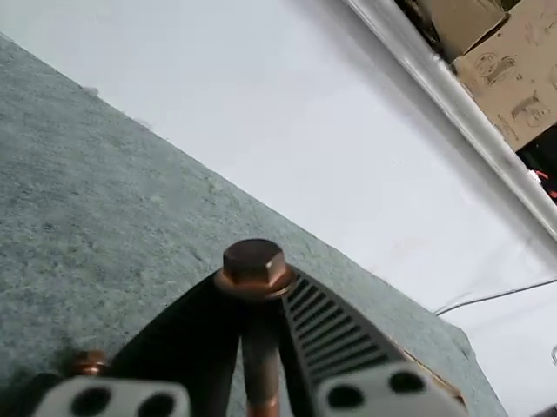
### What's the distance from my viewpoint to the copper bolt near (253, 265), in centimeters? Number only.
11.0

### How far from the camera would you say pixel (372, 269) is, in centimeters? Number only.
62.1

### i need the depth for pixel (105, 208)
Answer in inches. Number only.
11.7

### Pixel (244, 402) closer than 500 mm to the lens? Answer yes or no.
Yes

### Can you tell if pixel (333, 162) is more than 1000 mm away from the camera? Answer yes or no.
No

